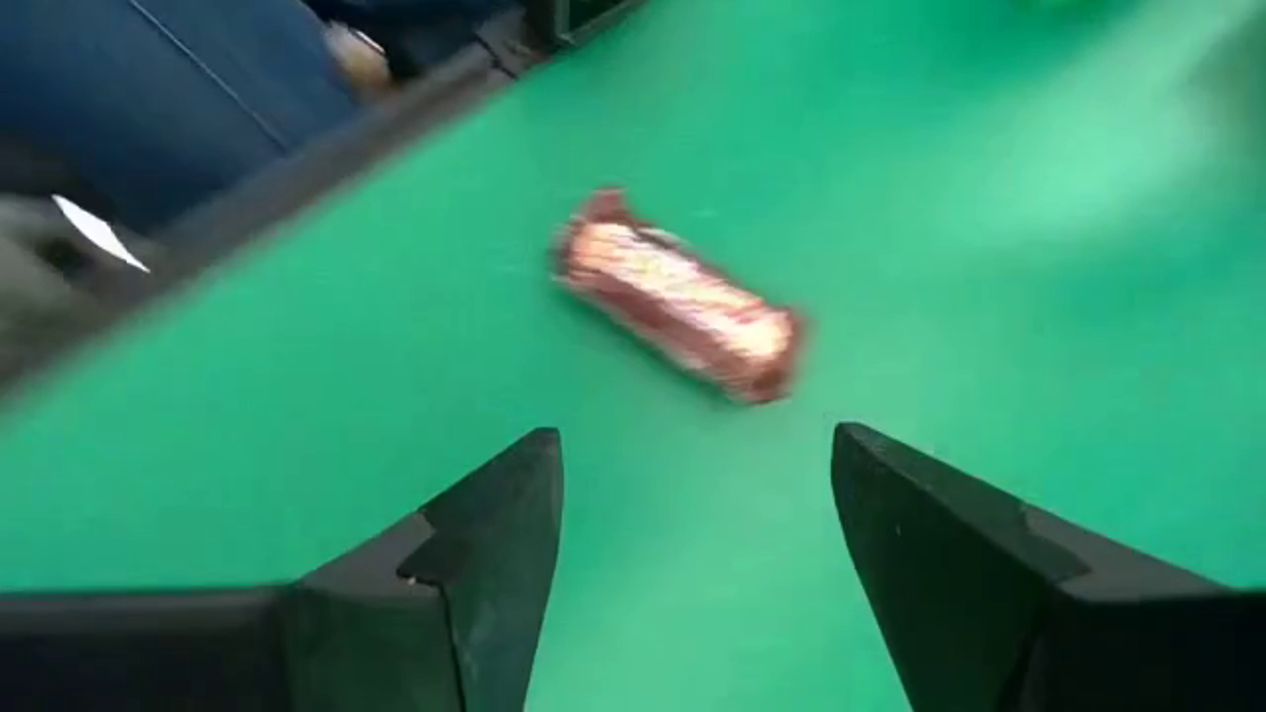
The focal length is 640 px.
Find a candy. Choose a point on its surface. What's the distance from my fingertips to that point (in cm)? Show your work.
Where the fingertips would meet: pixel (692, 464), depth ≈ 10.9 cm
Candy: pixel (679, 307), depth ≈ 22.2 cm
Forward = object depth - fingertip depth = 22.2 - 10.9 = 11.3 cm
Right of the fingertips ≈ 0.6 cm
Down from the fingertips ≈ -3.5 cm
Distance = sqrt(forward^2 + right^2 + down^2) = sqrt(11.3^2 + 0.6^2 + (-3.5)^2) = 11.8 cm
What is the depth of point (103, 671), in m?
0.04
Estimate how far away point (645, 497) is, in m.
0.23
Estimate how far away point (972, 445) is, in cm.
25.1
